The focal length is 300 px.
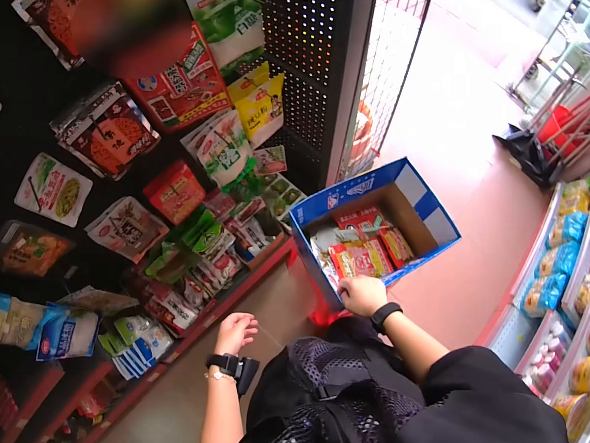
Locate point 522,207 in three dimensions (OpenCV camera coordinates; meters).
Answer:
(1.506, -0.119, 1.576)

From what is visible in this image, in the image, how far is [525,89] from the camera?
1.68 metres

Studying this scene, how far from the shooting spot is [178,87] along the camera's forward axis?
1.602 ft

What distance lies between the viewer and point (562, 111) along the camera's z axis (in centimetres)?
124.0

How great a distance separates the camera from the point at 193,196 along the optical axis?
71.8 cm

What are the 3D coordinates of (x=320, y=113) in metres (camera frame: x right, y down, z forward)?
(0.075, -0.313, 0.835)

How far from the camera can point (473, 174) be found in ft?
5.14

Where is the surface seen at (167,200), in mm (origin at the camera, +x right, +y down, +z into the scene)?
(-293, -51, 648)

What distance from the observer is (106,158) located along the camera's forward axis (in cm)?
46.4

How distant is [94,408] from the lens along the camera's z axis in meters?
0.94

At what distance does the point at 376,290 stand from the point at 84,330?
770 millimetres

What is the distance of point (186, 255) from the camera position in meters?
0.98

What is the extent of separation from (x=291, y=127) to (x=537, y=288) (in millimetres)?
1247

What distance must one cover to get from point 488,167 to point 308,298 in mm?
1295

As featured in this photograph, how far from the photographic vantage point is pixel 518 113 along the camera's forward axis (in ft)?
5.24

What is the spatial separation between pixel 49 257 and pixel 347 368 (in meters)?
0.59
